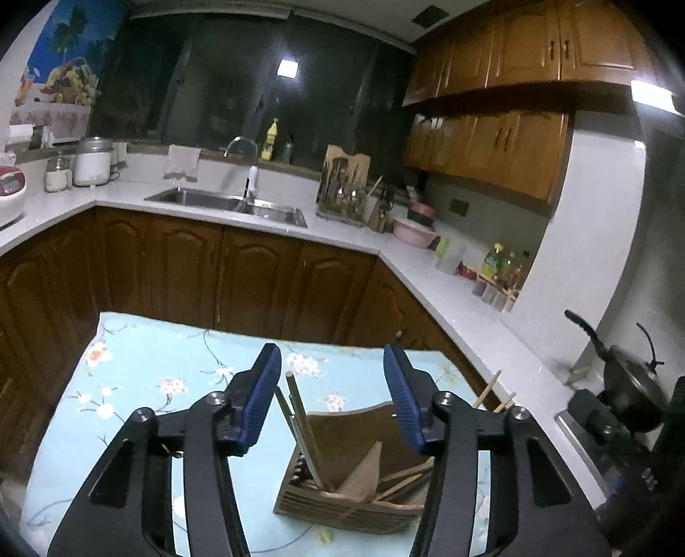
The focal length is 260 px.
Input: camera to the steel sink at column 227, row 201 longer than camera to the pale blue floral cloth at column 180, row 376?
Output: yep
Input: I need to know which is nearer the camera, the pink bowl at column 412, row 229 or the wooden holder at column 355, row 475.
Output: The wooden holder, by the look of it.
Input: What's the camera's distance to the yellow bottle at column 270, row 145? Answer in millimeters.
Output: I'd estimate 1412 millimeters.
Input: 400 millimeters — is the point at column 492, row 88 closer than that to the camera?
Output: nope
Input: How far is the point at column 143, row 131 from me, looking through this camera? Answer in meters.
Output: That's 1.285 meters.
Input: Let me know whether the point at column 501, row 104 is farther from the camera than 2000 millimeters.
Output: nope
